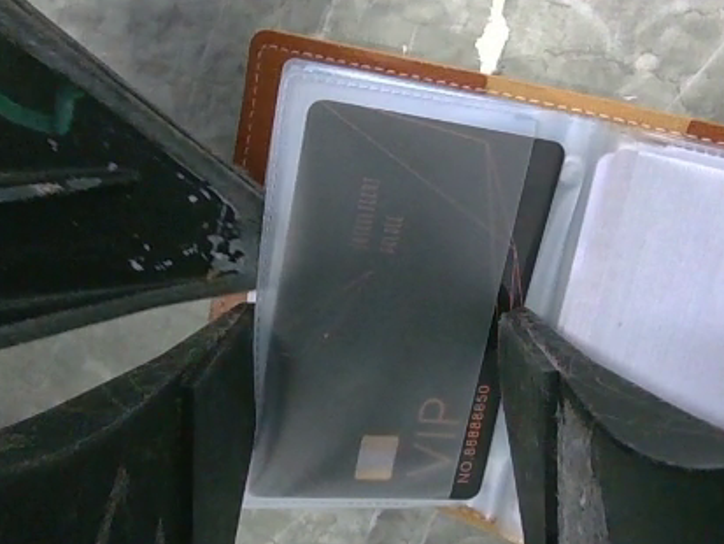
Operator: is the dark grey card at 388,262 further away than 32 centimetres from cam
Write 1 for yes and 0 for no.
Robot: 0
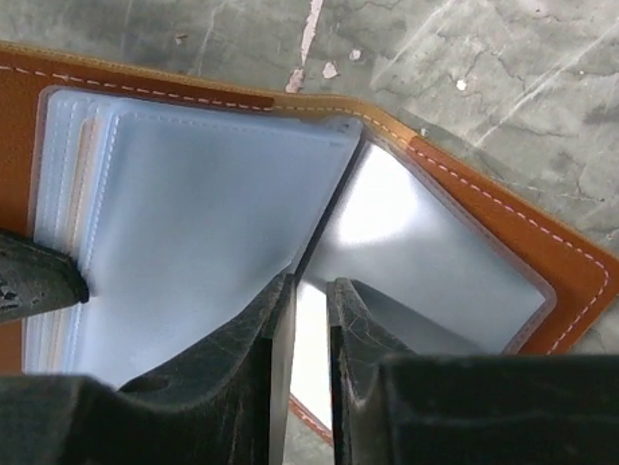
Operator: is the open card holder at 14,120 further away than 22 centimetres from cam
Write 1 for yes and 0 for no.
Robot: 0
